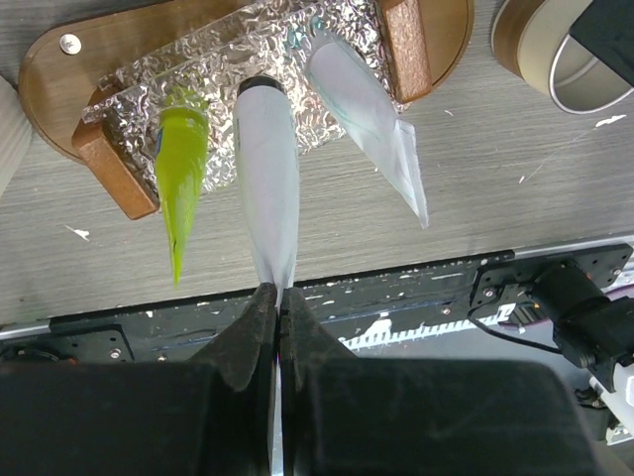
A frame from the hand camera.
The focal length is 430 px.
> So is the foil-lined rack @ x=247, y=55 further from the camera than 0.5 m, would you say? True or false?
False.
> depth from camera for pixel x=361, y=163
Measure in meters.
0.389 m.
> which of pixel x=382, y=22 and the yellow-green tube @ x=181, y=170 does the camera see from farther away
Pixel x=382, y=22.
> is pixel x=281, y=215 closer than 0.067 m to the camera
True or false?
False.
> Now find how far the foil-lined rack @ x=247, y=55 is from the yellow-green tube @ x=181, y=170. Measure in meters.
0.077 m.
